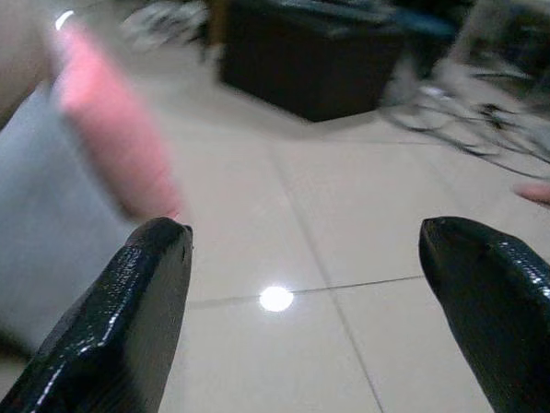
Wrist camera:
[request] In terms of distance to the camera, which is greater: the grey pillow at (29, 225) or the pink pillow at (108, 134)?
[reply] pink pillow
[request] Let me know the depth of the spot at (153, 241). In cm, please.
[reply] 7.8
[request] Depth estimate for the spot at (541, 261), please. In cm, please.
[reply] 6.8
[request] I want to know how far the grey pillow at (29, 225) is from the pink pillow at (108, 134). In cm, please.
[reply] 21.6
[request] Please give distance of the spot at (541, 261) from the spot at (439, 232). In cm, please.
[reply] 2.5
[request] Of the spot at (115, 162) and the spot at (525, 275), which has the smaller depth?
[reply] spot at (525, 275)
[request] Tell me the distance between the camera and the spot at (458, 239). In cm, please.
[reply] 8.4
